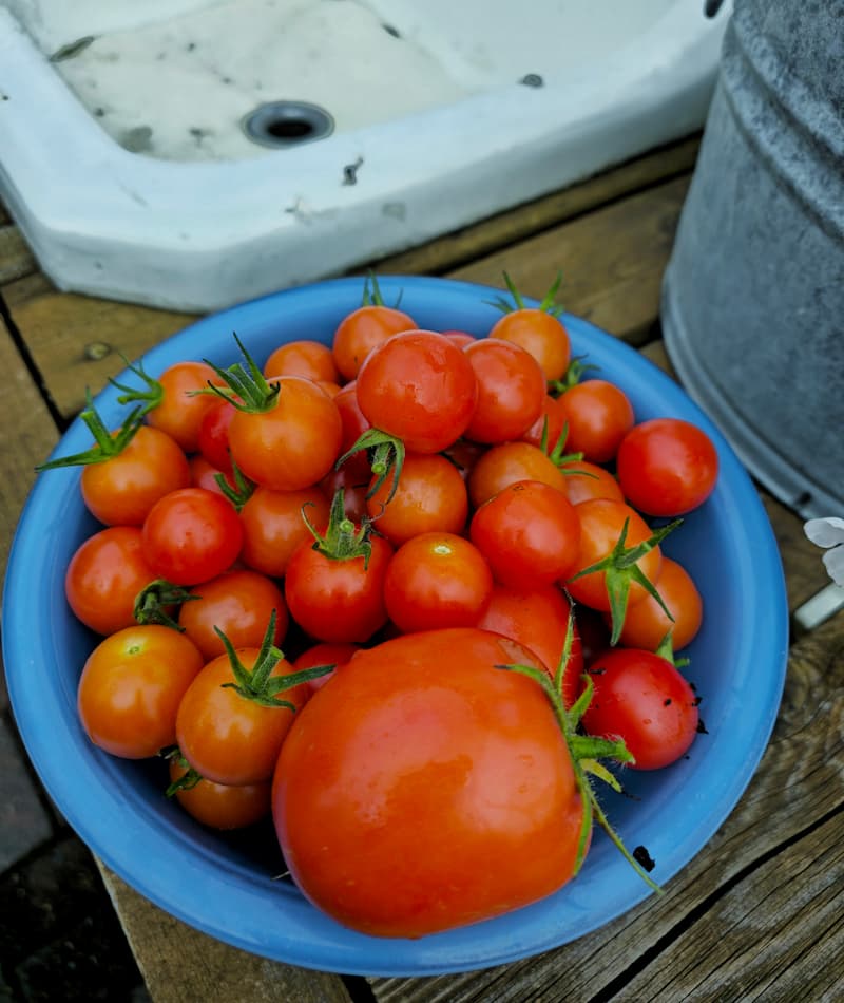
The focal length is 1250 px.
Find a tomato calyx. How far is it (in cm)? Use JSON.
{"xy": [627, 574], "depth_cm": 36.5}
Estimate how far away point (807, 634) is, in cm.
44.7
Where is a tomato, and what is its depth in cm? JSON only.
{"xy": [427, 787], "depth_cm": 30.3}
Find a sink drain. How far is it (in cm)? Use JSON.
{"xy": [287, 124], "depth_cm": 68.1}
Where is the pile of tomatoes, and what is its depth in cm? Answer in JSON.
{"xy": [394, 602], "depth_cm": 35.6}
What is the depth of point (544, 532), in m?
0.36
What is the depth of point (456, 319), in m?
0.47
